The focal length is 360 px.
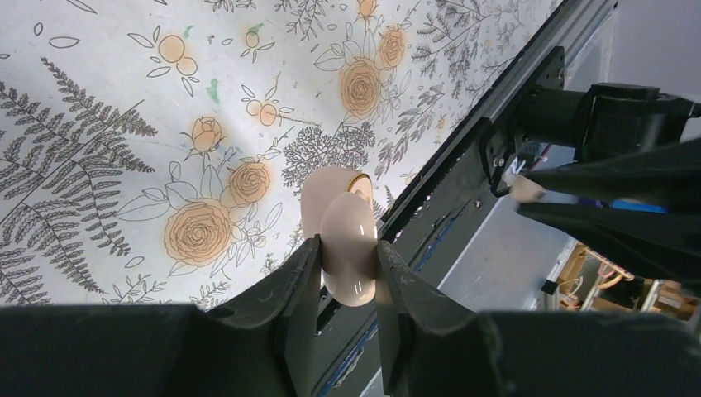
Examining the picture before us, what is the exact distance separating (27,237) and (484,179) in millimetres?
403

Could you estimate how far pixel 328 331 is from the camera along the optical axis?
0.311 m

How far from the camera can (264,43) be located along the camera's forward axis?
20.0cm

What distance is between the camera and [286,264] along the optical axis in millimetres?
112

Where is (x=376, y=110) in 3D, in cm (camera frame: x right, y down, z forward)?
(1.9, -7.1, 27.4)

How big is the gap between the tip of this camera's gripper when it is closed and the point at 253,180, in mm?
98

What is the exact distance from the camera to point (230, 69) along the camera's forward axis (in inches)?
7.52

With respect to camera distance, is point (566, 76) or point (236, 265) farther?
point (566, 76)

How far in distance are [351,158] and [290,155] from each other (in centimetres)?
5.5

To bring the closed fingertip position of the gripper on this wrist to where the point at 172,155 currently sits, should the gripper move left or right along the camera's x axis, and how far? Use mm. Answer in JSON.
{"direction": "left", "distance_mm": 91}

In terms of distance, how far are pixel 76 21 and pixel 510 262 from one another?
592mm

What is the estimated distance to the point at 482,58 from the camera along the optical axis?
353 mm

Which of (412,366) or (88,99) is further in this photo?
(88,99)

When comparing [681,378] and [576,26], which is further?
[576,26]

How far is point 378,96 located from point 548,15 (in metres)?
0.300

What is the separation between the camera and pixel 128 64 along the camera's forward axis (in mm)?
160

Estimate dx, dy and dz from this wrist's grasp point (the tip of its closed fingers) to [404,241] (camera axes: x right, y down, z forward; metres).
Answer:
(0.054, 0.020, 0.202)

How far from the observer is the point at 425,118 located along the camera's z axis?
12.52 inches

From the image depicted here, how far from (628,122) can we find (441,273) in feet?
0.780

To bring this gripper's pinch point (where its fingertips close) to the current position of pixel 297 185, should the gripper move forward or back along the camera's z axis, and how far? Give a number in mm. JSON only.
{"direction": "forward", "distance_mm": 94}

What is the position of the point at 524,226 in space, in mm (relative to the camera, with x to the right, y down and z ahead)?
(276, 38, 567)

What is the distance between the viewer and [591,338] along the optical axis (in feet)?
0.105

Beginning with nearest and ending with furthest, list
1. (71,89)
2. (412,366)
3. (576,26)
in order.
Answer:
(412,366) < (71,89) < (576,26)

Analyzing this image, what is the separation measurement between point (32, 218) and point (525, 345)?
0.196m

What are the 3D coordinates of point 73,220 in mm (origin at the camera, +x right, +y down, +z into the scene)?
(-129, 8, 163)

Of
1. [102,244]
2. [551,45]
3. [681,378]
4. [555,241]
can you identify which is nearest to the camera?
[681,378]

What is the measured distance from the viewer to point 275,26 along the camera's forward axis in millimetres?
201
